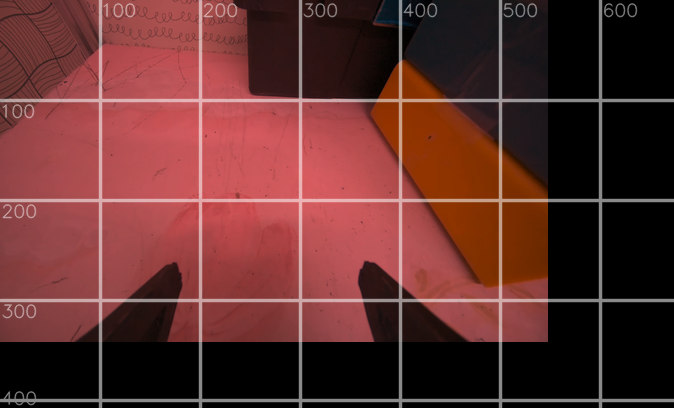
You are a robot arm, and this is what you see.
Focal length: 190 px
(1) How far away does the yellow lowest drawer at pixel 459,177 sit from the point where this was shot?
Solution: about 16.6 cm
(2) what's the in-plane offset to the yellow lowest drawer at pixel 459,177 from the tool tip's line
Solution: right by 16.4 cm; up by 0.5 cm
